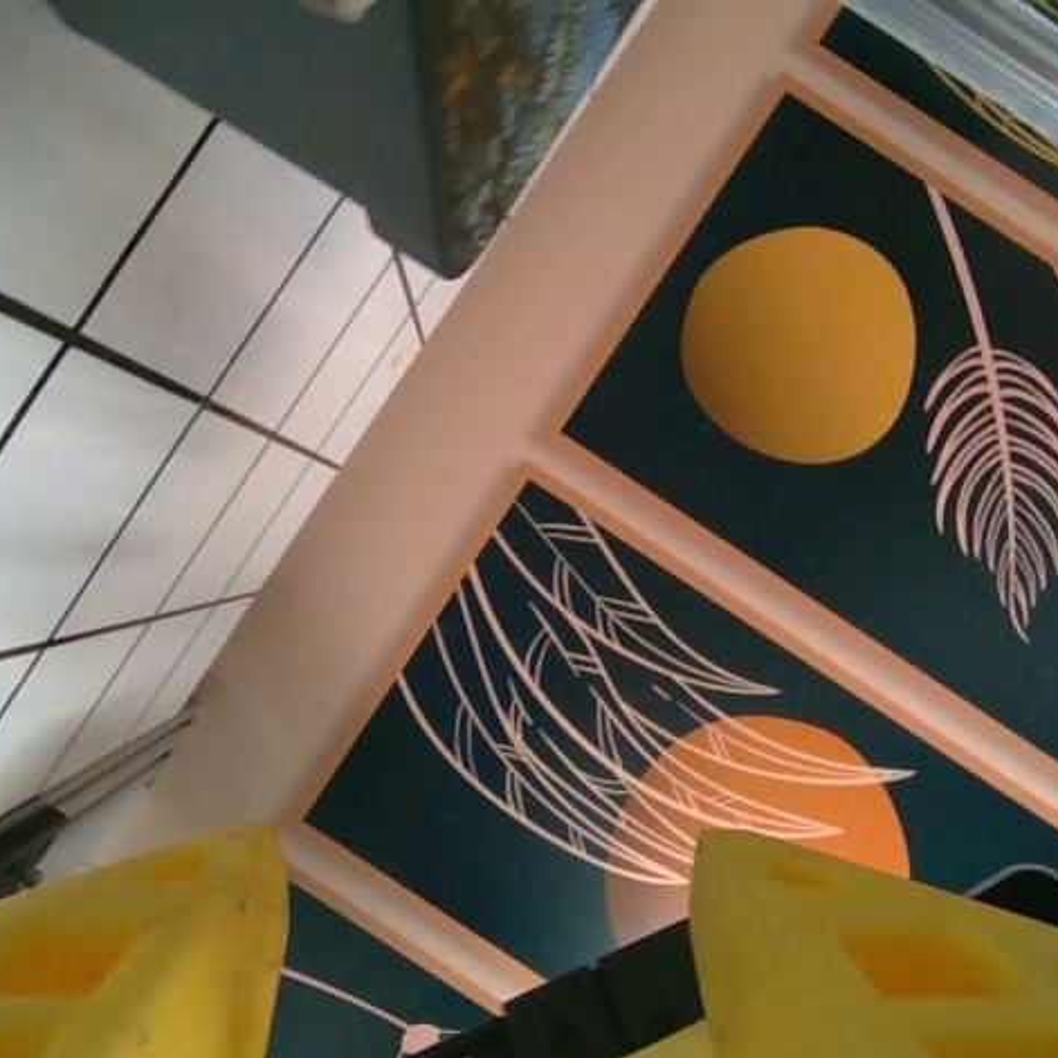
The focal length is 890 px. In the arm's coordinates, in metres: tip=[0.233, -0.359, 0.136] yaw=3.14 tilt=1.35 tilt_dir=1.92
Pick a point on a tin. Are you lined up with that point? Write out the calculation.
Tin: at (322, 90)
Spot straight below the gripper: left of the image
Error right in the image ≈ 0.060 m
Error up in the image ≈ -0.006 m
Image right, in the arm's axes = (cos(yaw), sin(yaw)) = (cos(3.14), sin(3.14)) = (-1.000, 0.002)
Image up, in the arm's axes = (-sin(yaw), cos(yaw)) = (-0.002, -1.000)
Move = error right × image right + error up × image up = 0.060 × (-1.000, 0.002) + (-0.006) × (-0.002, -1.000) = (-0.060, 0.006) m
Target = tip + move = (0.233, -0.359) + (-0.060, 0.006) = (0.173, -0.353) m
Distance to move = √((-0.060)² + 0.006²) = 0.060 m
Lined up (within 0.02 m)? 0.060 ≥ 0.02, so no
